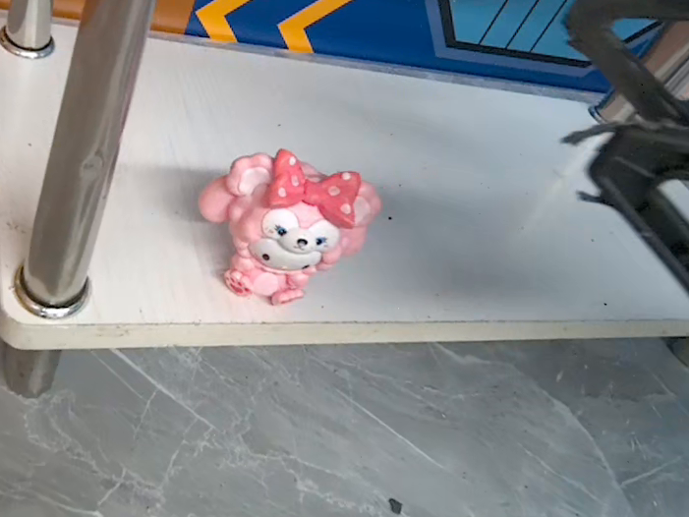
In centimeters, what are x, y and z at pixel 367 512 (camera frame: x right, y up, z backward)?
(0.6, -11.2, -33.8)

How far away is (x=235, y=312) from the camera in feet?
0.93

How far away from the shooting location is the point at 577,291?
0.42 m

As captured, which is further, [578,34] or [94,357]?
[94,357]

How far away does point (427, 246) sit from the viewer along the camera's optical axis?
1.241ft

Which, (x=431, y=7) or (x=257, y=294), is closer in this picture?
(x=257, y=294)

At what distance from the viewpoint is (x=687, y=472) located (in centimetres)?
47.1

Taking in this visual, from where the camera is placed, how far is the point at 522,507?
388 millimetres

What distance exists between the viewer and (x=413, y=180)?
414mm

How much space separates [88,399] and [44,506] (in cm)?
5.0

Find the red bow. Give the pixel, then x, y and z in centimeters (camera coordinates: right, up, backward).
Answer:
(335, 200), at (-0.6, 2.1, -26.0)

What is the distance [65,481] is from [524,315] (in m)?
0.24

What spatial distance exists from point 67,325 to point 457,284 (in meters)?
0.20

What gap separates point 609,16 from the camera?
26.0cm

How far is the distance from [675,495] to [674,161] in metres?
0.32

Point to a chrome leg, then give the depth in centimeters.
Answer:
[73,200], 20.8 centimeters

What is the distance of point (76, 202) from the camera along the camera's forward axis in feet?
0.68

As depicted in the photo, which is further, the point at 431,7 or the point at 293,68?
the point at 431,7

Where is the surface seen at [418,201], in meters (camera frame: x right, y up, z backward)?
(0.037, 0.032, -0.402)
